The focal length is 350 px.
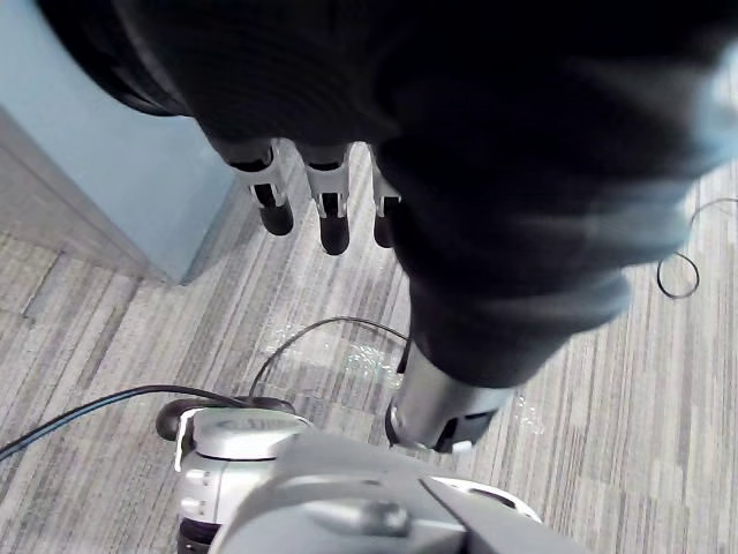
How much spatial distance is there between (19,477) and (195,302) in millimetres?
348

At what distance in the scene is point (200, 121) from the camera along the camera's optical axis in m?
0.08

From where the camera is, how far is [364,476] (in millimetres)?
159

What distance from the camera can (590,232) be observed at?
66 mm

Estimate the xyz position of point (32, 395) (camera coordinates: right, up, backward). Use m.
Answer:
(-0.530, -0.162, -0.526)

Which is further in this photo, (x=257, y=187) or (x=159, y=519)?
(x=159, y=519)

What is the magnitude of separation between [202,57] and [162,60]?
19mm

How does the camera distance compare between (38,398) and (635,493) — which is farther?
(635,493)

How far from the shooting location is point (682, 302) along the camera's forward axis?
2.967 feet

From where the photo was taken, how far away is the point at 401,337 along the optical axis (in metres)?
0.67

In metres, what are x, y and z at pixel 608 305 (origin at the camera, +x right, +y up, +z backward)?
(0.054, -0.004, -0.082)

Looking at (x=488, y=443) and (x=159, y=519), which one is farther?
(x=488, y=443)

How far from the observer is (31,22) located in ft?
0.55

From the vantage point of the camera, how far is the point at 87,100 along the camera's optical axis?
0.759 feet

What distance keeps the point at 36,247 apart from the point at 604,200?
778 millimetres

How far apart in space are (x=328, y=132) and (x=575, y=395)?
86.5 centimetres

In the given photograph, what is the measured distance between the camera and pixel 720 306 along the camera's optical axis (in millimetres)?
944

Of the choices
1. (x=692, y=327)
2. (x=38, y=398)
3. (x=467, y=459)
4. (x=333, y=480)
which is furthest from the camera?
(x=692, y=327)

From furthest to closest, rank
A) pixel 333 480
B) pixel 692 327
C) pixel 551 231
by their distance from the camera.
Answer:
pixel 692 327
pixel 333 480
pixel 551 231

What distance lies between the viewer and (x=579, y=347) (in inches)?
31.01

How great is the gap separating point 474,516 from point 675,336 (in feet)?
3.39

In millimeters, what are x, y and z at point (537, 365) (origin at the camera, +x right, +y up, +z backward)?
(44, -21, -97)

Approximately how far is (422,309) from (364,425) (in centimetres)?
60.0
